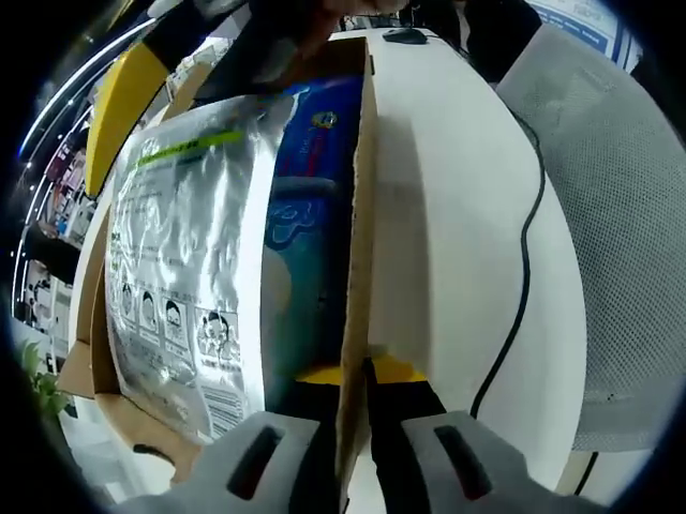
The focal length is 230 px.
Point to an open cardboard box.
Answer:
(359, 214)

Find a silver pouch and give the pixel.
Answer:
[192, 257]

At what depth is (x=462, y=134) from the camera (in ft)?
0.568

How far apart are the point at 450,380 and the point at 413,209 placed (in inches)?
4.41

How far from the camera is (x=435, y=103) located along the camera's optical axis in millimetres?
197

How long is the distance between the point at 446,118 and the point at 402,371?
22.7cm

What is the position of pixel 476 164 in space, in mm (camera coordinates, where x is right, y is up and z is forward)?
(101, 81, 158)

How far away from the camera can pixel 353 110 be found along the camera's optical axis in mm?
121

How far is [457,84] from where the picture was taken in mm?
215

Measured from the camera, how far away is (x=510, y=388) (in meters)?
0.098

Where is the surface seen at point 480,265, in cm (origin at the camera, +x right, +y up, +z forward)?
(7.9, -0.2, 12.9)

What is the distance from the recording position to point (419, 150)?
169mm

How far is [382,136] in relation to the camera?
0.595 feet

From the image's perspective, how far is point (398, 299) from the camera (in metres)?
0.129

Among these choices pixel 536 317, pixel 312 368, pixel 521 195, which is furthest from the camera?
pixel 521 195

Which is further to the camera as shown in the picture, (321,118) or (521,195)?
(521,195)

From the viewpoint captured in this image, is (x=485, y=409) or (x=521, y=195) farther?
(x=521, y=195)

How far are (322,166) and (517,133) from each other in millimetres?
222

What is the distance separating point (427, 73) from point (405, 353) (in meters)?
0.351
